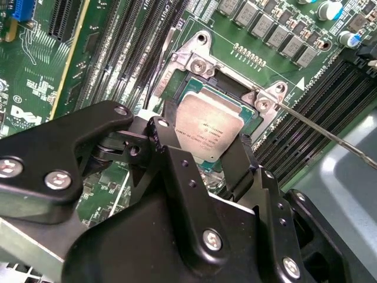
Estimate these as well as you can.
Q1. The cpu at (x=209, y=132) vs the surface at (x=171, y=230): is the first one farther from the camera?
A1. yes

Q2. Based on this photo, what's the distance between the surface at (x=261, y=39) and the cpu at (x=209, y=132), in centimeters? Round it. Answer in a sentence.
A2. In the real scene, the surface at (x=261, y=39) and the cpu at (x=209, y=132) are separated by 6 cm, point to point.

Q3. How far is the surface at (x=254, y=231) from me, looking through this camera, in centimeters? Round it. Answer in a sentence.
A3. Along the camera's viewing axis, the surface at (x=254, y=231) is 9 cm out.

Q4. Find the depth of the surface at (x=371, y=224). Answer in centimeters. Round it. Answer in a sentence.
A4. Along the camera's viewing axis, the surface at (x=371, y=224) is 13 cm out.

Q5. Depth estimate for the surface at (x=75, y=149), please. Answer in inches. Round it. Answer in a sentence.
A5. Looking through the camera, the surface at (x=75, y=149) is about 3 in away.

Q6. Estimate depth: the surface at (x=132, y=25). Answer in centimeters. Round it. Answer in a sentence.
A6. The surface at (x=132, y=25) is at a depth of 12 cm.

